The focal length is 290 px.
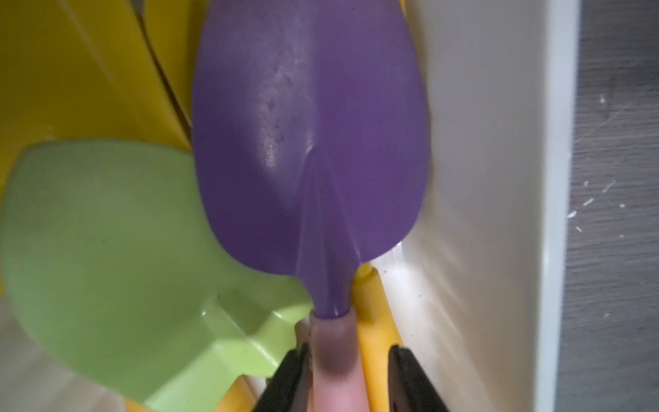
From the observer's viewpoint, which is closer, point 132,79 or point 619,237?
point 132,79

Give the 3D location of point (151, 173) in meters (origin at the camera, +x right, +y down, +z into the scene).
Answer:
(-0.045, -0.008, 0.074)

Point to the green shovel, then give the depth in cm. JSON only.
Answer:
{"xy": [112, 247], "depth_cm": 7.7}

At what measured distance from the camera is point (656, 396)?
17.6 cm

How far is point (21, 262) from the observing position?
7.5cm

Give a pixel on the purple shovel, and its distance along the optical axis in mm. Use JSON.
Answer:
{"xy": [307, 112], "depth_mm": 70}

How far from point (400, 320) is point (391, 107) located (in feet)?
0.324

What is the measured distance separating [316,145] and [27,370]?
11.6cm

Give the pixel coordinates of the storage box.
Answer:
(480, 136)

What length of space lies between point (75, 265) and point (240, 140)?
0.174 ft

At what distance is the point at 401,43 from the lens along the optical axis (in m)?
0.068

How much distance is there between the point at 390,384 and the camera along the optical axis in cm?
7.7

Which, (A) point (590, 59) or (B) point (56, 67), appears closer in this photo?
(B) point (56, 67)

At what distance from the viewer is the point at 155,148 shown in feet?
0.242

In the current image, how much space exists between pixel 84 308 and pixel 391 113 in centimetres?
9.5

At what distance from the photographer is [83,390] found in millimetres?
113

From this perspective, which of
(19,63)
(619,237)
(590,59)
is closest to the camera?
(19,63)

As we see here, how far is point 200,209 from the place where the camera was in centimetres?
7.9

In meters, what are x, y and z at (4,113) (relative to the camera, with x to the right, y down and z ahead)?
(-0.076, -0.020, 0.070)

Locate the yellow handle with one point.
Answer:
(373,313)

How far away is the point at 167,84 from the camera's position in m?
0.075
